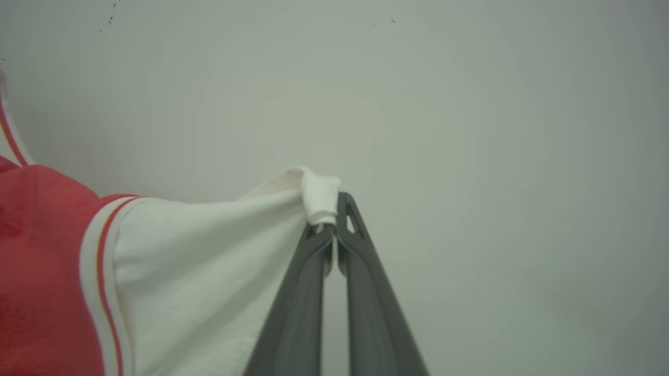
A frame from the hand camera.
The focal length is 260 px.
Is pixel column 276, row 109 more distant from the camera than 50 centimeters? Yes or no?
no
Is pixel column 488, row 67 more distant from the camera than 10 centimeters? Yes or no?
yes
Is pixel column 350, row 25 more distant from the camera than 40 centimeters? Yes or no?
no
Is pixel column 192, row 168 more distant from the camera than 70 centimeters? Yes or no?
no
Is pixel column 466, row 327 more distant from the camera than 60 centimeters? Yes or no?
no
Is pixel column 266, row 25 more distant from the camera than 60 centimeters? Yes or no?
no
